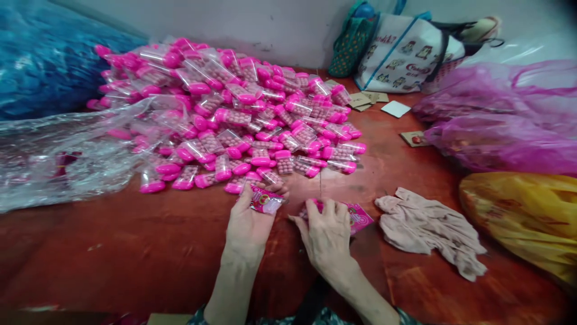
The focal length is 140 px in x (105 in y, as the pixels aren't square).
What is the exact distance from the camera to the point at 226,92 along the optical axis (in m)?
0.308

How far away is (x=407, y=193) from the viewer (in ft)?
1.044

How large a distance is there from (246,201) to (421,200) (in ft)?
1.187

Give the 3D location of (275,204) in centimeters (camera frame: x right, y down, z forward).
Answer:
(-2.7, 9.4, 23.3)

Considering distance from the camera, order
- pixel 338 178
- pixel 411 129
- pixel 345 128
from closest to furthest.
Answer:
pixel 338 178, pixel 345 128, pixel 411 129

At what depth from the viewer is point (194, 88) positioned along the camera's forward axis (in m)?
0.285

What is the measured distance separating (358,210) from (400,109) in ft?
1.504

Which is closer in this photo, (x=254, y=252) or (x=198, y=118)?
(x=254, y=252)

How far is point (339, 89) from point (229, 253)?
0.523m

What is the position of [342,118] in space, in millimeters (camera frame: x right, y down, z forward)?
(141, -160, 394)

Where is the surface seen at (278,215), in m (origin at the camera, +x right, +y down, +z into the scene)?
(-0.026, 0.147, 0.289)

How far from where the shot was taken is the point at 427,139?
393 millimetres

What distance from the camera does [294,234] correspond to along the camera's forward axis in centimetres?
27.3

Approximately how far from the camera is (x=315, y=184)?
0.329 metres

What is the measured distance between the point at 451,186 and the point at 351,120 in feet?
1.111

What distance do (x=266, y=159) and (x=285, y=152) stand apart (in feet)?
0.163

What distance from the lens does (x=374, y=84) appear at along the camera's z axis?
0.498 metres

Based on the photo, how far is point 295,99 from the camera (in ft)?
1.194

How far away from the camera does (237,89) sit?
0.986 ft

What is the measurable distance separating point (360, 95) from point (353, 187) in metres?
0.423

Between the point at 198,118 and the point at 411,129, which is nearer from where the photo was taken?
the point at 198,118

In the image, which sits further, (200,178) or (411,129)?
(411,129)

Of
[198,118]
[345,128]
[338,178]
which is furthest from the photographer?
[345,128]
